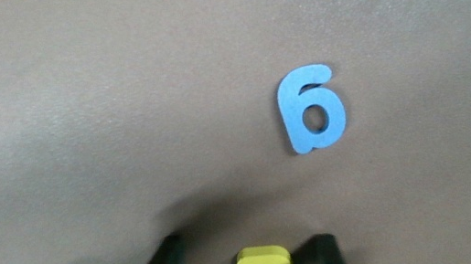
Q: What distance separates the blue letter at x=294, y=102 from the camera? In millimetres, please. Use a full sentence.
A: From where the picture was taken, the blue letter at x=294, y=102 is about 138 mm away.
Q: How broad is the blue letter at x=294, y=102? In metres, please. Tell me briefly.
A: The blue letter at x=294, y=102 measures 0.023 m across.
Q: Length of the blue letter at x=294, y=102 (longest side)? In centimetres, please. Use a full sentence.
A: In the real world, the longest dimension of the blue letter at x=294, y=102 is about 3.2 cm.
